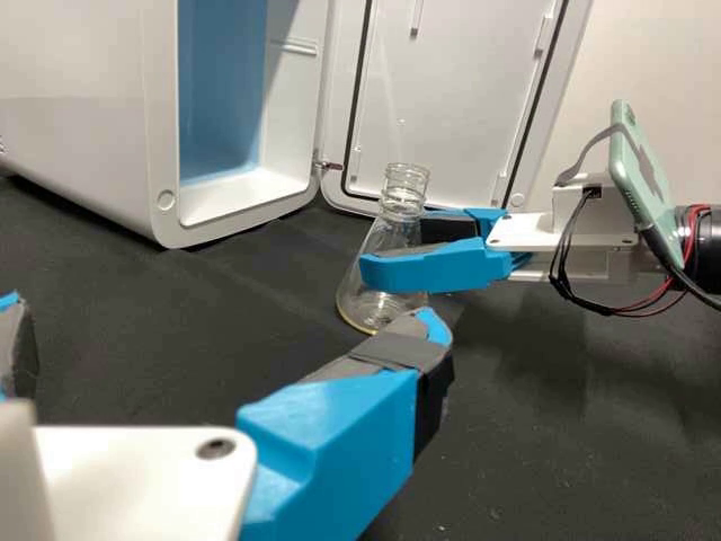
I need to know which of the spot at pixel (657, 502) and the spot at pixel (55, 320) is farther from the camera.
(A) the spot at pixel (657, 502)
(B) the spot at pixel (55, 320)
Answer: B
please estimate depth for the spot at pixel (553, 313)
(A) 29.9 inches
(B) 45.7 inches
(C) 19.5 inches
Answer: C
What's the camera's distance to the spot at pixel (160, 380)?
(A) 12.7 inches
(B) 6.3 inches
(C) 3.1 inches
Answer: A
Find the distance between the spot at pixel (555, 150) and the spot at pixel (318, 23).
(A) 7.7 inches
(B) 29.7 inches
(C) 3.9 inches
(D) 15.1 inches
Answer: D
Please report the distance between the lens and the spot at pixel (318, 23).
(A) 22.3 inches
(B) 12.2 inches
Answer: A
